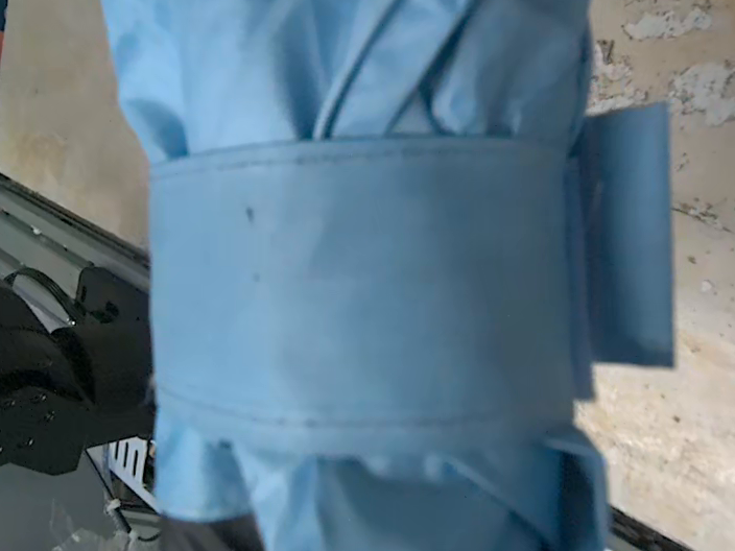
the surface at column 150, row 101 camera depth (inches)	3.2
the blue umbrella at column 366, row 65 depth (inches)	2.8
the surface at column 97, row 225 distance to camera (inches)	18.7
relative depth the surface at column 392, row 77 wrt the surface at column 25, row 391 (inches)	-9.1
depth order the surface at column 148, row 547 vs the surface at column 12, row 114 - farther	surface at column 12, row 114
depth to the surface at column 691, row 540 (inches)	10.0
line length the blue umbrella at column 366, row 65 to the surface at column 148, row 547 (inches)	16.8
